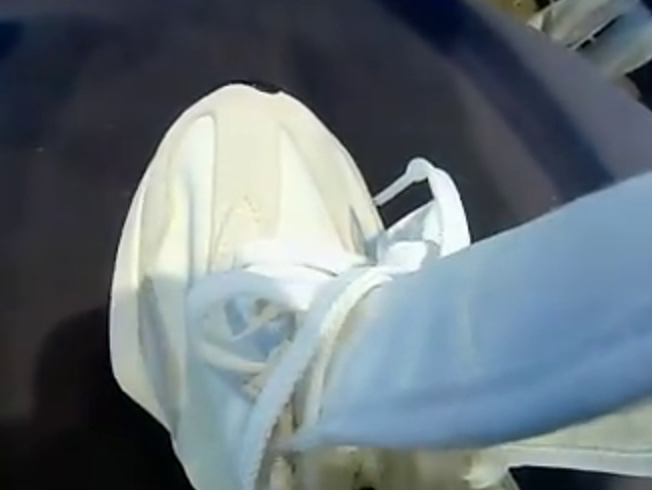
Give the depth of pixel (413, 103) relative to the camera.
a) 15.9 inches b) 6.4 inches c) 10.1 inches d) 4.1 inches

c) 10.1 inches

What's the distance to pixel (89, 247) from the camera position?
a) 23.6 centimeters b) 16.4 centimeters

b) 16.4 centimeters

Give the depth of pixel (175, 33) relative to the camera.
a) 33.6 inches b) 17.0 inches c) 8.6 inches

c) 8.6 inches

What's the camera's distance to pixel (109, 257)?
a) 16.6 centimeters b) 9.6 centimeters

a) 16.6 centimeters

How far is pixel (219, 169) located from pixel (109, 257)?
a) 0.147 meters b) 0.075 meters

b) 0.075 meters

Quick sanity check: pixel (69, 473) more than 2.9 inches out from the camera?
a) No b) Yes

b) Yes

